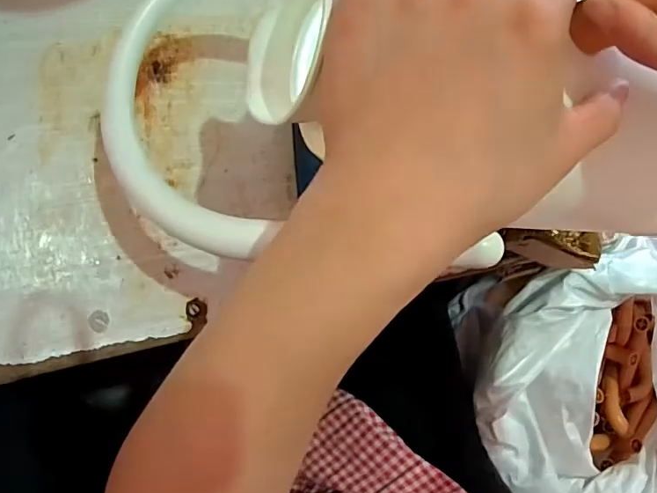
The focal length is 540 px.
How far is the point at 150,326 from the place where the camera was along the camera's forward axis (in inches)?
13.13

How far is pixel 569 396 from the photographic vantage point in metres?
0.58

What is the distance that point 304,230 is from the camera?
188 millimetres

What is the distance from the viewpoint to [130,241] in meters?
0.34

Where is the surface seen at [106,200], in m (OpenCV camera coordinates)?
(-0.146, -0.030, 0.329)

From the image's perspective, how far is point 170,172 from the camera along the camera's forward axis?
351 mm

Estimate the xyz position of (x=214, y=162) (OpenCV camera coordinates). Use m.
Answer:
(-0.081, -0.057, 0.367)

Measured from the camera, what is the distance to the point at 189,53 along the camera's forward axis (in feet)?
1.20

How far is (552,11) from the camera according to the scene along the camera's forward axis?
0.16 meters

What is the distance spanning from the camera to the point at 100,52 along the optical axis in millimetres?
324

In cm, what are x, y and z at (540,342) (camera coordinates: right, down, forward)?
(23.4, 10.8, 56.5)

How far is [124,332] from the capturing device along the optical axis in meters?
0.33
